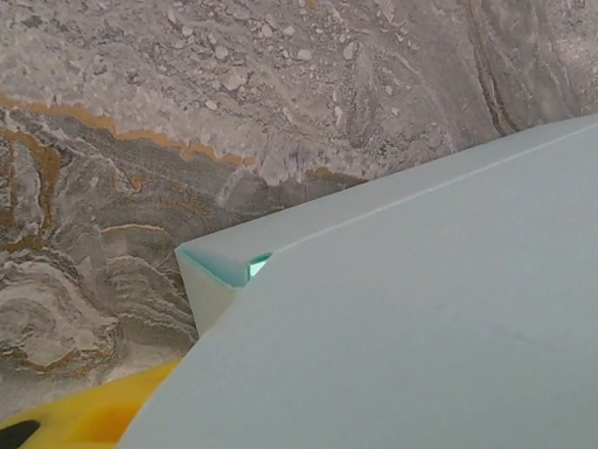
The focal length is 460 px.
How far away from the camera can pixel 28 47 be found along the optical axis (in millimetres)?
90

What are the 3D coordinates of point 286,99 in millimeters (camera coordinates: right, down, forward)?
(-3, -34, 123)

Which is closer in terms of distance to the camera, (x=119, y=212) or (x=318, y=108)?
(x=119, y=212)

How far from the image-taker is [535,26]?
0.584ft

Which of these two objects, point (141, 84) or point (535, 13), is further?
point (535, 13)

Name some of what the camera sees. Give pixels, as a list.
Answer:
- box card [431,322]

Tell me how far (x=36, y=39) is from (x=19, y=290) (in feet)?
0.172

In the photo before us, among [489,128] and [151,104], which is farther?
[489,128]

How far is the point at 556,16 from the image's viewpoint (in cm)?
18.5

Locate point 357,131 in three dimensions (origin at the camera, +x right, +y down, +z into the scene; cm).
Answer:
(1.8, -2.8, 13.7)

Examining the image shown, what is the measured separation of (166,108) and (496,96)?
0.124 meters

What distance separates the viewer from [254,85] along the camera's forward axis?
0.386 ft

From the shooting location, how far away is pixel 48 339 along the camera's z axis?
98mm

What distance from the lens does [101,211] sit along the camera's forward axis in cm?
10.1

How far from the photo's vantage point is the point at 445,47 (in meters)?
0.153

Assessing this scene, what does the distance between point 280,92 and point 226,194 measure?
31 mm

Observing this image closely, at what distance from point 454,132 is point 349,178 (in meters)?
0.048

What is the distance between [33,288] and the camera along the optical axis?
0.095 m
